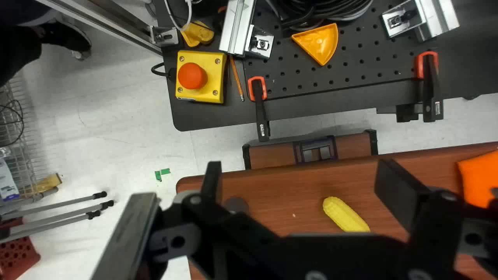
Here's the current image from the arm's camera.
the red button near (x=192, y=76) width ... 4.2 centimetres
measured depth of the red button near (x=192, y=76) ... 43.0 centimetres
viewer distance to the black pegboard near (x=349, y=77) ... 46.7 centimetres
